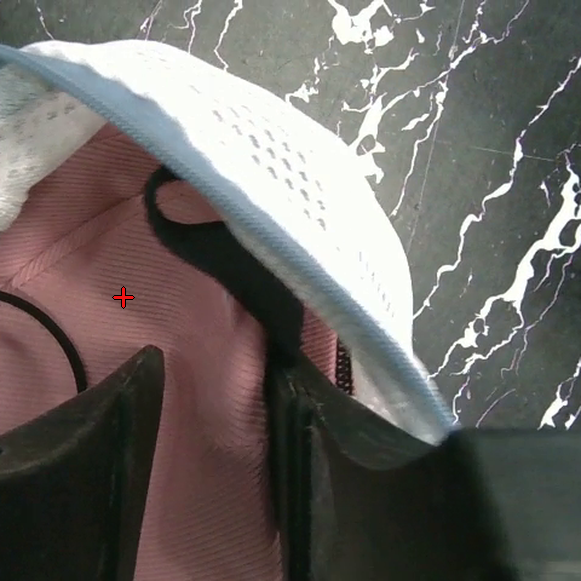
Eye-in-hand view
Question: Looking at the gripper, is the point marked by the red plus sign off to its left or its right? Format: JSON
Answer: {"result": "left"}

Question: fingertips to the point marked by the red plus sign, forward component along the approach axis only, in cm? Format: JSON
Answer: {"result_cm": 2.2}

